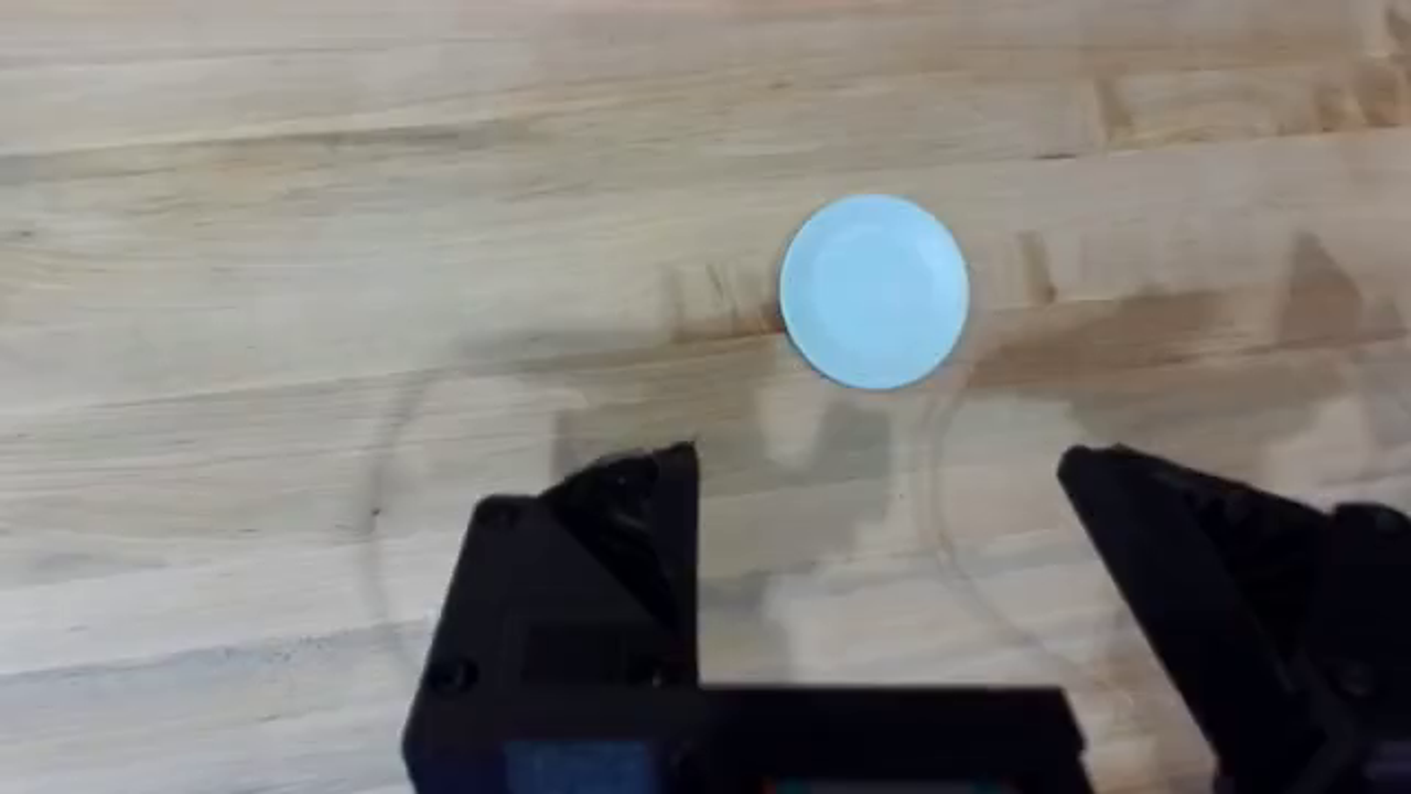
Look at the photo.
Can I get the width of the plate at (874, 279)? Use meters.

0.113 meters

